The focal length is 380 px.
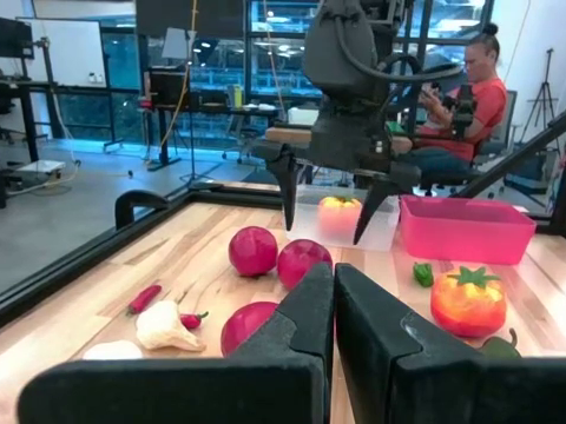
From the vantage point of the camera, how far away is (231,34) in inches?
154.41

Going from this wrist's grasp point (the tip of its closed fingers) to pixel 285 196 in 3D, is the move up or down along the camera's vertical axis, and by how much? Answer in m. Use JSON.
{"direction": "up", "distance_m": 0.038}

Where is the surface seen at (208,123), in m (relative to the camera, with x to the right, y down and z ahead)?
(-0.843, -1.004, 4.361)

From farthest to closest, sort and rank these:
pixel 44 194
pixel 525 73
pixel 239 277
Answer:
pixel 525 73, pixel 44 194, pixel 239 277

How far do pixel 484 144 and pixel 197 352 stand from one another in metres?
2.277

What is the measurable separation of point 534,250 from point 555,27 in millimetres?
4260

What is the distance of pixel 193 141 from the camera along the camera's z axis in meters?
4.435

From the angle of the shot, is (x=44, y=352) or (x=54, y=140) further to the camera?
(x=54, y=140)

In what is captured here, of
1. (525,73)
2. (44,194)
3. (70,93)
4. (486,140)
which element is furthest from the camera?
(70,93)

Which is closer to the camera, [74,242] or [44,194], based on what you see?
[74,242]

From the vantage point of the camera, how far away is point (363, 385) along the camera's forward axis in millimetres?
74

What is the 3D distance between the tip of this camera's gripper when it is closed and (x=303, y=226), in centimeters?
50.3

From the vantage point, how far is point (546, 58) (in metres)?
3.761

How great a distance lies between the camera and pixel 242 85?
4.078 meters

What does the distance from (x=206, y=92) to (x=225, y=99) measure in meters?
0.197

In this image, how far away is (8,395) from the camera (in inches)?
12.12

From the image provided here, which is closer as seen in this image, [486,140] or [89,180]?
[486,140]

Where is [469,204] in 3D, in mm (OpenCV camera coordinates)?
(319, -13, 640)

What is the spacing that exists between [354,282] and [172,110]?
4.011 metres

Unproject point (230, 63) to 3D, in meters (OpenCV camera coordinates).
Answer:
(-0.546, -1.558, 4.025)

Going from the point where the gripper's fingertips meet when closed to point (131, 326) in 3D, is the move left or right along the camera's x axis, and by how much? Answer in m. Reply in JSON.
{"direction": "left", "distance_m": 0.170}

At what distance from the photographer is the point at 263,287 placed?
47.9 centimetres

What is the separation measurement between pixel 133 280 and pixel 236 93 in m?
3.597

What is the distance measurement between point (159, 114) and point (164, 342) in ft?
13.154

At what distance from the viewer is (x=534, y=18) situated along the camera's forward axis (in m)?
3.741

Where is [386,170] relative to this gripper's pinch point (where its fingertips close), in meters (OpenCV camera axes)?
(0.090, -0.063, 0.275)

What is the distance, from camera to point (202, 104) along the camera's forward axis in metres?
3.825
